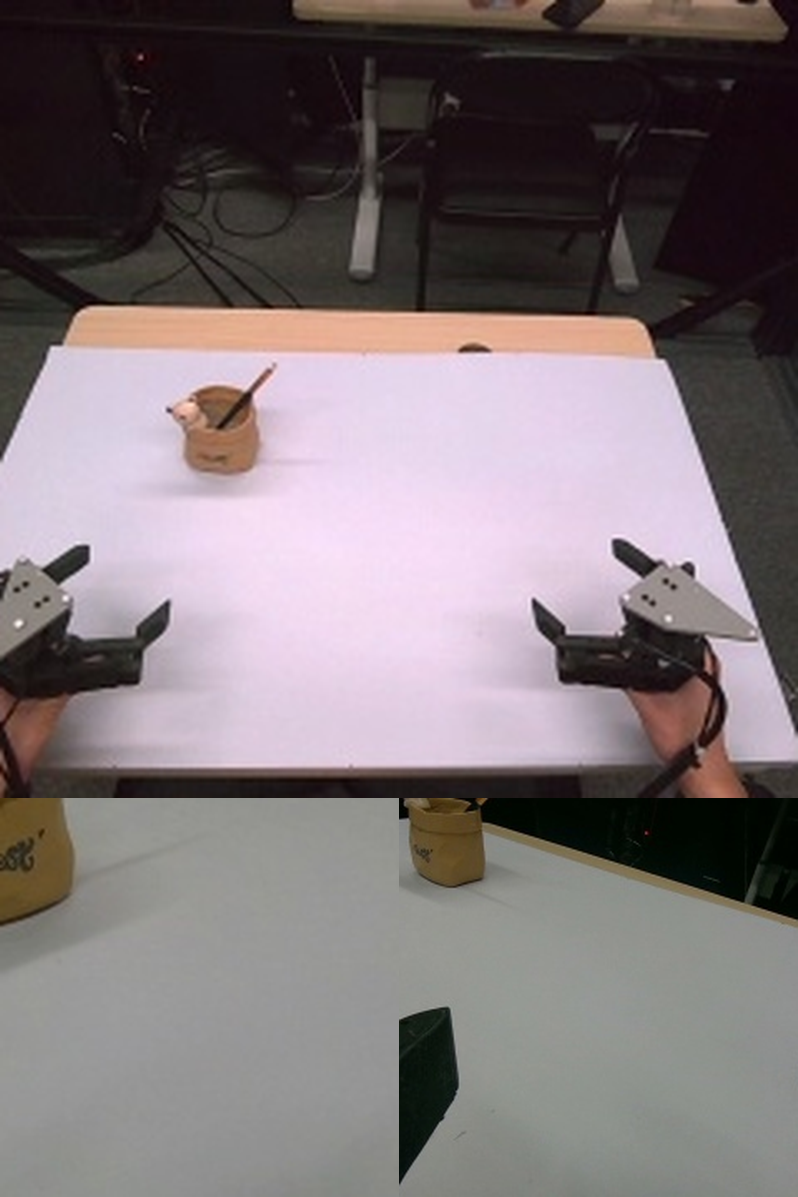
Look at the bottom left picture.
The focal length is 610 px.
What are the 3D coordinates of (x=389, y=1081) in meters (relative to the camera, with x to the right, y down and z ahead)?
(0.060, 0.027, 0.205)

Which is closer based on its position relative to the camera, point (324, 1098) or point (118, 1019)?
point (324, 1098)

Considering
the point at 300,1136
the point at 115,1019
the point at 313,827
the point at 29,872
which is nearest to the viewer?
the point at 300,1136

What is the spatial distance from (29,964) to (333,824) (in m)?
0.20

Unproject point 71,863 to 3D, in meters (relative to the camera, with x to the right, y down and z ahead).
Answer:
(-0.060, -0.062, 0.277)

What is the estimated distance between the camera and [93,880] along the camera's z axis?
299 mm

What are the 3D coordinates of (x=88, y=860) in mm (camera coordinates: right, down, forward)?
(-59, -72, 314)

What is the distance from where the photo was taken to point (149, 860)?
0.32 metres

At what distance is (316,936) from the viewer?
0.27 m

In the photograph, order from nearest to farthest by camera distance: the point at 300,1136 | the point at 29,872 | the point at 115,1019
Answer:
the point at 300,1136
the point at 115,1019
the point at 29,872

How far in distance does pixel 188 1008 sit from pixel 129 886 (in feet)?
0.31

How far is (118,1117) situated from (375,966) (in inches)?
4.93

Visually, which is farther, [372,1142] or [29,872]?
[29,872]

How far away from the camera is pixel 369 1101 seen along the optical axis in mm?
199

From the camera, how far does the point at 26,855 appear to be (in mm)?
252

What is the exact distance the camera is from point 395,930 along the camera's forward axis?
0.27 metres

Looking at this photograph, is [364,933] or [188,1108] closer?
[188,1108]

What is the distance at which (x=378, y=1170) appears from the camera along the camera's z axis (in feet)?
0.59

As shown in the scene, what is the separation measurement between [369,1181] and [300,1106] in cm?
3.1

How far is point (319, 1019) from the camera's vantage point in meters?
0.23

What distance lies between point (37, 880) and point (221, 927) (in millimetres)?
84

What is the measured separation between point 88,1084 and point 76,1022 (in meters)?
0.03

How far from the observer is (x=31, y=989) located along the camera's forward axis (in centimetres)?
23.3
